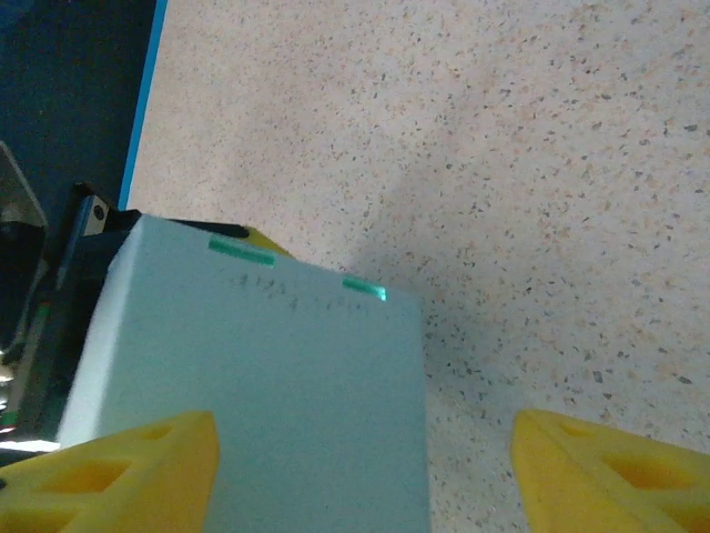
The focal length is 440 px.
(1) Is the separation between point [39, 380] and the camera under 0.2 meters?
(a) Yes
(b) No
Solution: a
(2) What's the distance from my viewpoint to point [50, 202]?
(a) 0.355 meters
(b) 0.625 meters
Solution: b
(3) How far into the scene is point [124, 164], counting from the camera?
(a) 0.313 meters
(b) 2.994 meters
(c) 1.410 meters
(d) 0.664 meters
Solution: d
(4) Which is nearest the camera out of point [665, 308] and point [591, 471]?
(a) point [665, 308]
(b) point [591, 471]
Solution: b
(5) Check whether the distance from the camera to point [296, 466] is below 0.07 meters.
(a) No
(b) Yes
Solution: a
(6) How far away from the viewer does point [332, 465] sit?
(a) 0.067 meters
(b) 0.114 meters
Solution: b
